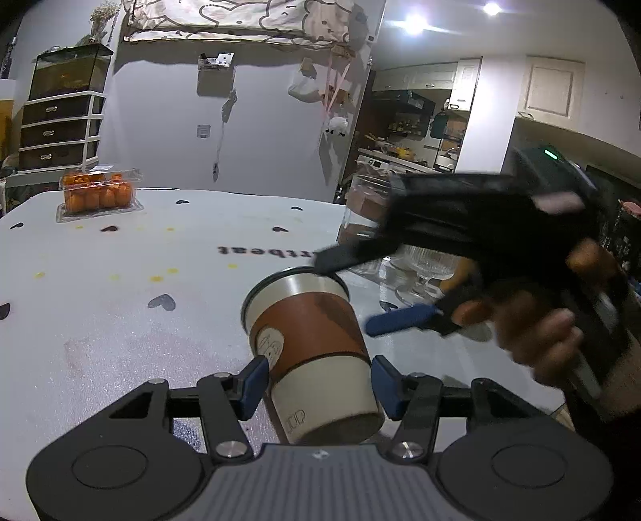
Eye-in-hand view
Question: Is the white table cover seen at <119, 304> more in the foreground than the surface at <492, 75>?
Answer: yes

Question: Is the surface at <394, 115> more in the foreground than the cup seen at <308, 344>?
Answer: no

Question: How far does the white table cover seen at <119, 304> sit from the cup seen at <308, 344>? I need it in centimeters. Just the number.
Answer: 22.0

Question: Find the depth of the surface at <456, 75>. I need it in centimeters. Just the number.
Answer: 180.9

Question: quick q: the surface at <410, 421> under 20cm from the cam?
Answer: yes

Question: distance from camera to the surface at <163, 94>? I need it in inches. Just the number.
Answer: 35.9

